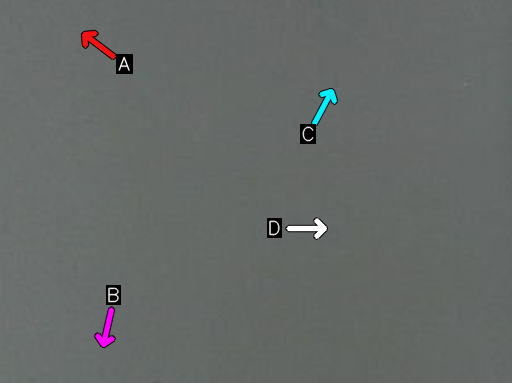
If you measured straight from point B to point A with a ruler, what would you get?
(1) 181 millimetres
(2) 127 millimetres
2
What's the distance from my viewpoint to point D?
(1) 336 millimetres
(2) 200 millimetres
1
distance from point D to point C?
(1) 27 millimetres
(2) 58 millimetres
2
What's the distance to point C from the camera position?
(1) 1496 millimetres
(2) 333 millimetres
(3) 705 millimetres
2
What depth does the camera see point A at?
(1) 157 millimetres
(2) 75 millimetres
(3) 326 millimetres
3
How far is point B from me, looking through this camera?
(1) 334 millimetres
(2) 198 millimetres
1
